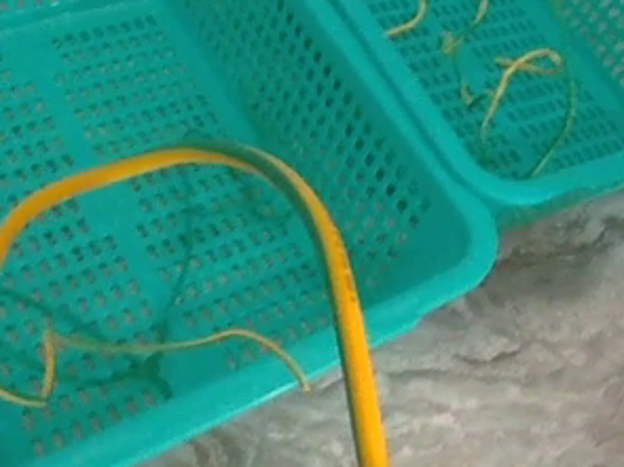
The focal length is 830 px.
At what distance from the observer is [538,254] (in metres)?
0.507

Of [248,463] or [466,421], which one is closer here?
[248,463]

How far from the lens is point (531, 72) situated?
0.590 meters

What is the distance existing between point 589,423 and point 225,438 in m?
0.198

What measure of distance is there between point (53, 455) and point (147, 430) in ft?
0.104

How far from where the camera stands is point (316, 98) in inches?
18.05

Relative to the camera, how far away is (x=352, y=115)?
0.434 m

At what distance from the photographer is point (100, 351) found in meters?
0.427

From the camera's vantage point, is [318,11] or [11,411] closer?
[11,411]

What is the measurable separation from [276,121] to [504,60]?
193 mm

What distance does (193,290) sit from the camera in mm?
457

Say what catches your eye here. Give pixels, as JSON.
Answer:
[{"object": "thin yellow flexible wire", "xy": [159, 157]}]

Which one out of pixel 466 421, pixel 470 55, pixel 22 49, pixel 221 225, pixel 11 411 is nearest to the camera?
pixel 11 411

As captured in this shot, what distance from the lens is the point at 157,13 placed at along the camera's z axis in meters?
0.563

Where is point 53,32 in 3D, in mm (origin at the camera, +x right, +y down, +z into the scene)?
(-162, -128, 541)

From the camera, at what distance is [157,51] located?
0.547m

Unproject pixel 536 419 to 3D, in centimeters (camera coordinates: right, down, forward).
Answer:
(12.3, 10.2, 44.5)

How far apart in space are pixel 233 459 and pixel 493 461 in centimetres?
13.4
